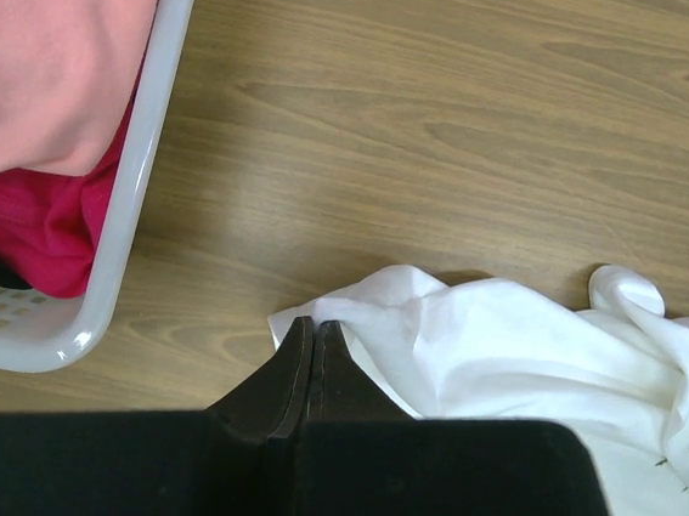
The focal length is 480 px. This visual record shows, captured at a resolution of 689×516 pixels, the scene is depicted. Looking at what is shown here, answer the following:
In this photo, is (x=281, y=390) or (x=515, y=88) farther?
(x=515, y=88)

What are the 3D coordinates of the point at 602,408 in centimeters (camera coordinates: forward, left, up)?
(28.8, -15.8, -9.2)

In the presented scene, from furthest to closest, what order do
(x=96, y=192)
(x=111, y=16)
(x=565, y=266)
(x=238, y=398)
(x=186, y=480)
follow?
(x=565, y=266) > (x=96, y=192) > (x=111, y=16) > (x=238, y=398) > (x=186, y=480)

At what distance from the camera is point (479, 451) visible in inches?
1.27

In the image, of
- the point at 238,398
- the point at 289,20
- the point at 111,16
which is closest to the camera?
the point at 238,398

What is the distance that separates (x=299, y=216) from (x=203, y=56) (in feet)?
0.386

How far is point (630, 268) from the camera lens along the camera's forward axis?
0.323 m

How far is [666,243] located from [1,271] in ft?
1.317

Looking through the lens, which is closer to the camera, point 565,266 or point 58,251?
point 58,251

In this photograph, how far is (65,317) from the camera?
0.751ft

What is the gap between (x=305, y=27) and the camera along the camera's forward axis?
302mm

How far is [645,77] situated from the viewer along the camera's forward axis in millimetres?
314

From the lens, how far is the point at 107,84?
7.57 inches

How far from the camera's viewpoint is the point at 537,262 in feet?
1.057

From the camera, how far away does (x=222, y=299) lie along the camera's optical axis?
31.5 cm

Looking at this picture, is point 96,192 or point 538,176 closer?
point 96,192

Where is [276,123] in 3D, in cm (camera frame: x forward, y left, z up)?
(30.7, 4.4, 8.6)

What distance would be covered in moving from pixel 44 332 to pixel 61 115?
0.100 meters

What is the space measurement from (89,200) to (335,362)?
0.573ft

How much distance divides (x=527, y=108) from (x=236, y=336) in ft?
0.802

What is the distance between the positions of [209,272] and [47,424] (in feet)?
0.945

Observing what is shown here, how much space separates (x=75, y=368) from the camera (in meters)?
0.315

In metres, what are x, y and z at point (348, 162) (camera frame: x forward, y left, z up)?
(0.311, -0.002, 0.062)
